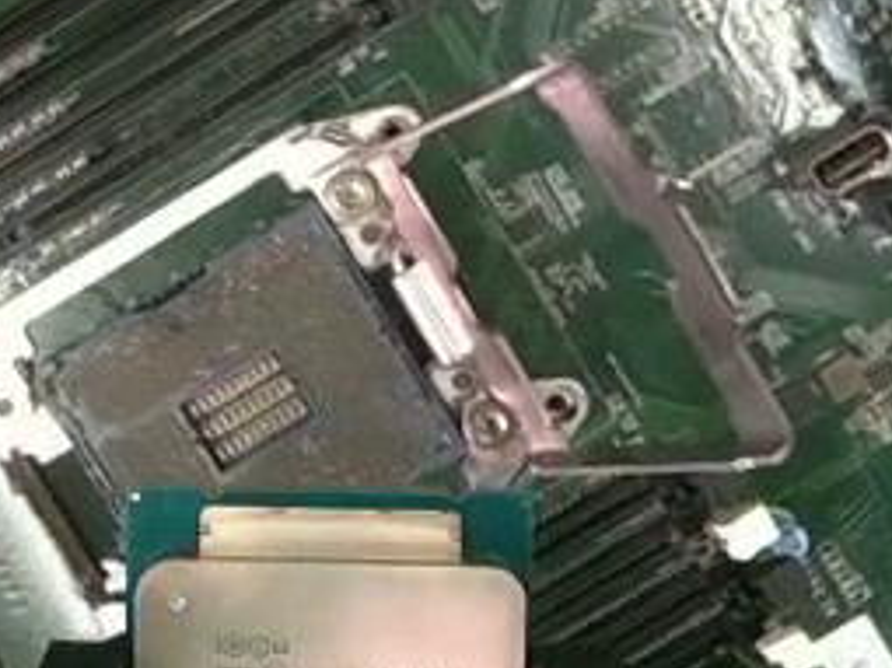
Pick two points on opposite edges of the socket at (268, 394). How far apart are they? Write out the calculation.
Physical span ≈ 5.8 cm
Opposite edges: (110, 486), (394, 322)
Span in the image = √((394 - 110)² + (486 - 322)²) = 328 px
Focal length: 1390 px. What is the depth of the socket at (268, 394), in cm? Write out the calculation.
Distance = focal length · physical span / span in the image = 1390 · 5.8 / 328 = 24.6 cm
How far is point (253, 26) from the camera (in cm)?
24.2
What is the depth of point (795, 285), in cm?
24.5
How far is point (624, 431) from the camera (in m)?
0.247
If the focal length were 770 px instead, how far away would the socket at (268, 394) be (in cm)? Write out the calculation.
Distance = focal length · physical span / span in the image = 770 · 5.8 / 328 = 13.6 cm
